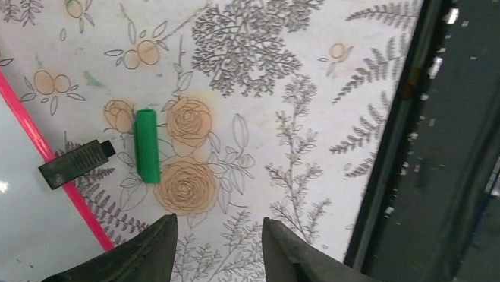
(1) Give me the width of the cap located at column 146, row 145, please.
Solution: Roughly 1.4 cm.
(2) What's your best estimate of how long the clip located at column 75, row 163 is?
Solution: Roughly 3.8 cm.
(3) What does the cap located at column 146, row 145 measure lengthwise?
Solution: Roughly 4.3 cm.
(4) How wide is the clip located at column 75, row 163 where the fingers would close on it?
Solution: Roughly 1.3 cm.
